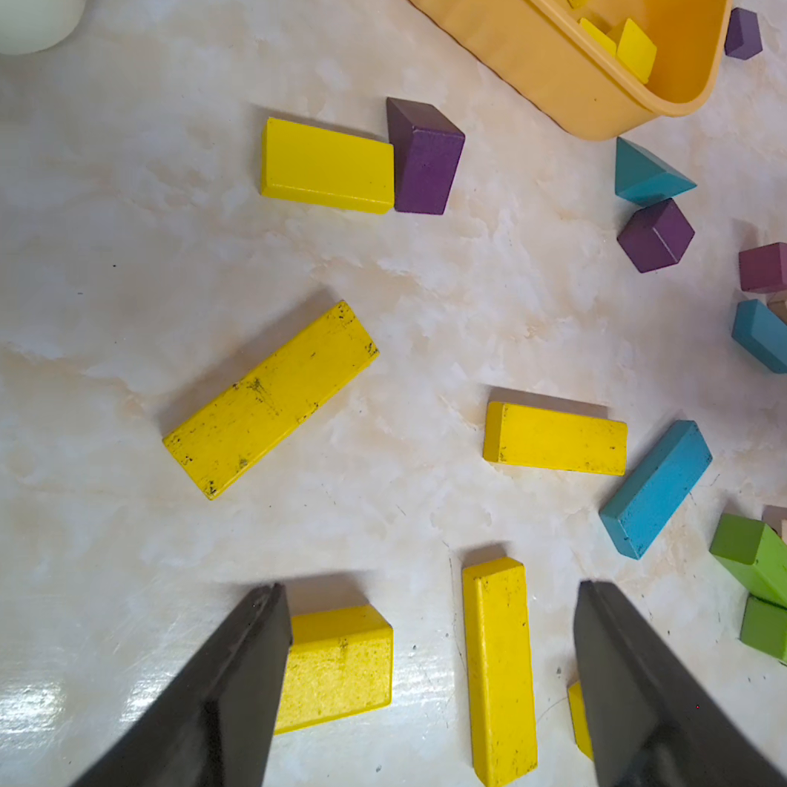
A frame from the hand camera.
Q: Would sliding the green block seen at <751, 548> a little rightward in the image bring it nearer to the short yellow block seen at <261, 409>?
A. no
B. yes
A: A
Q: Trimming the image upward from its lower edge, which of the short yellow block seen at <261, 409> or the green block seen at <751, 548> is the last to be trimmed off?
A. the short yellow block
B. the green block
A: A
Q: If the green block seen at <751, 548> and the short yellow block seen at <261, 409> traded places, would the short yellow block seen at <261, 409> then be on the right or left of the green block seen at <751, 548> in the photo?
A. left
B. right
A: B
